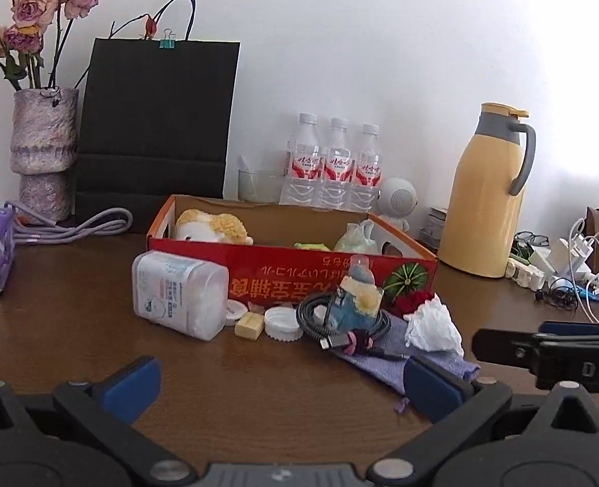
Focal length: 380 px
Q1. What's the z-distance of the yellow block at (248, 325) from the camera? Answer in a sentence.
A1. It's roughly 0.346 m from the lens.

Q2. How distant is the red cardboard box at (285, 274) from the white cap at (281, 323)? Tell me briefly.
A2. About 0.064 m, straight-line.

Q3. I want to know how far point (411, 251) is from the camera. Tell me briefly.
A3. Approximately 0.502 m.

